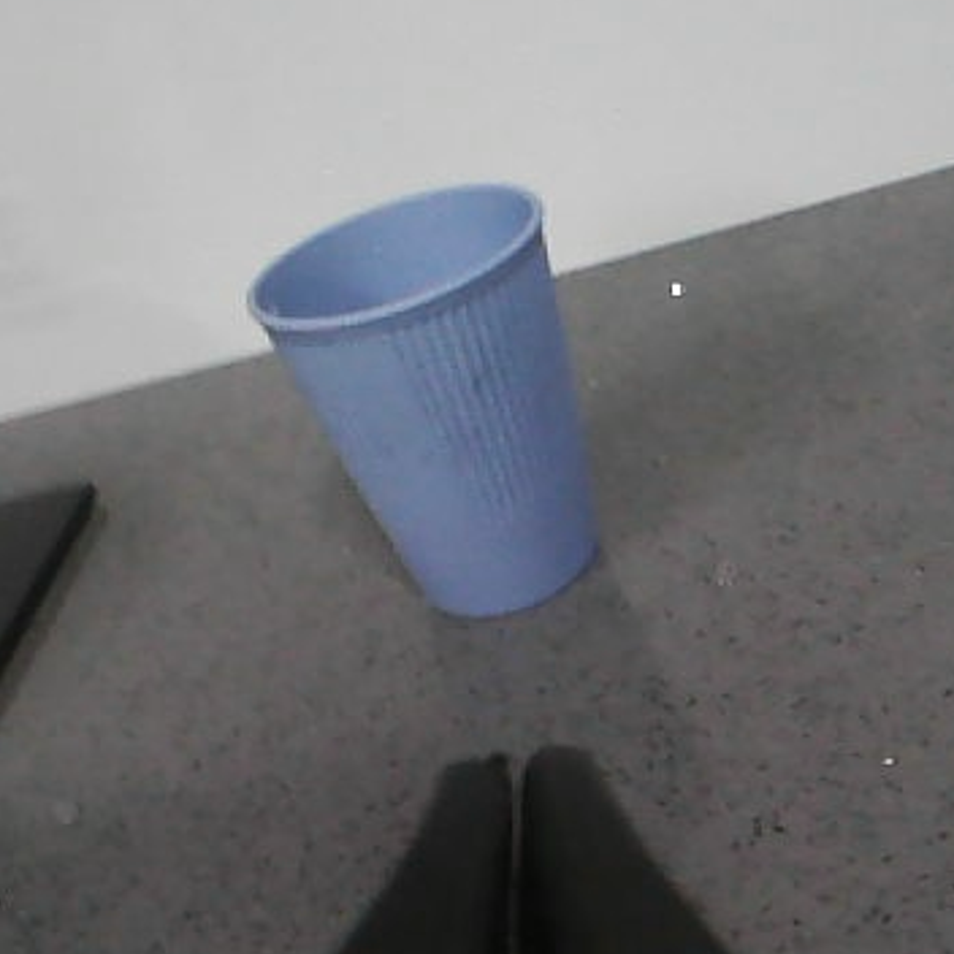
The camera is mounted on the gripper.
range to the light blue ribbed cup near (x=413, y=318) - 31cm
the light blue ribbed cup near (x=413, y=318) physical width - 7cm
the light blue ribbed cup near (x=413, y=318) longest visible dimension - 12cm
